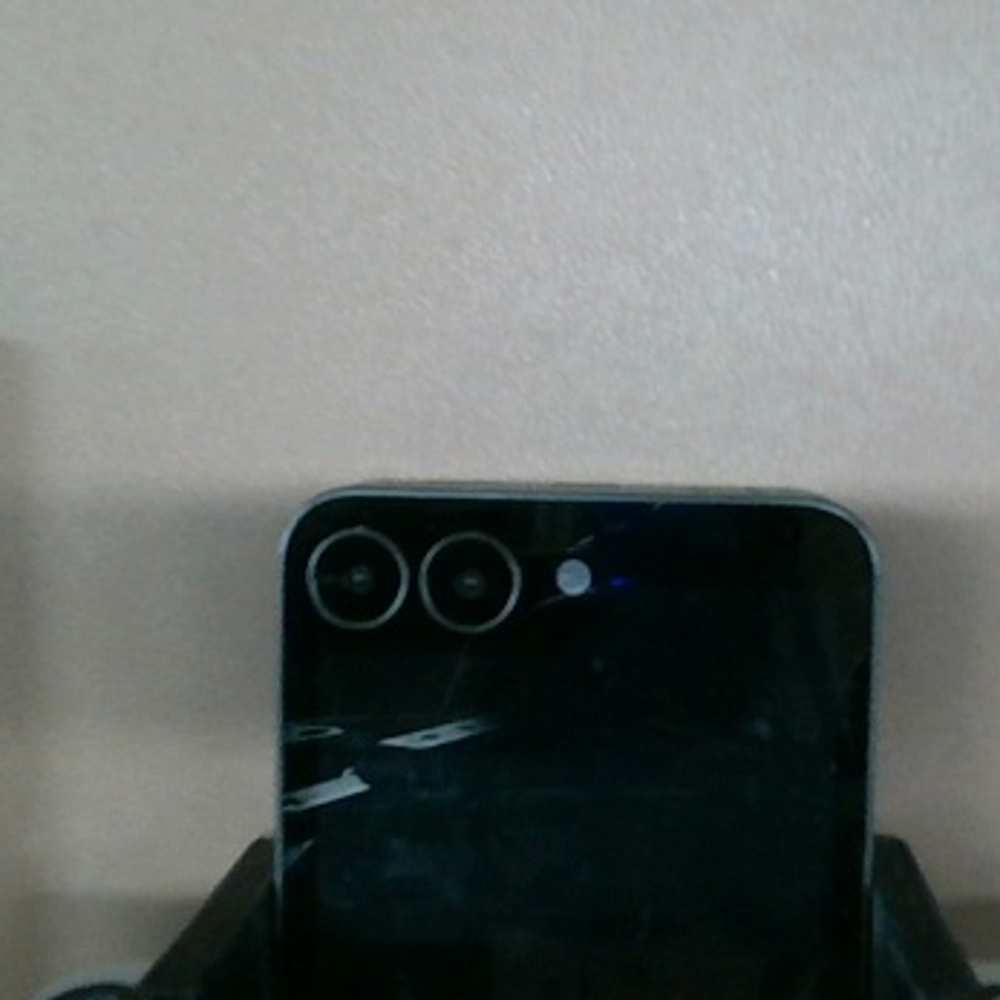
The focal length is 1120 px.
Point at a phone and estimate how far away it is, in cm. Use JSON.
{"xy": [572, 865], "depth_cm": 12.9}
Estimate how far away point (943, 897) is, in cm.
14.6
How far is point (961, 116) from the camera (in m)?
0.140
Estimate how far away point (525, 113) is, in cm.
14.2
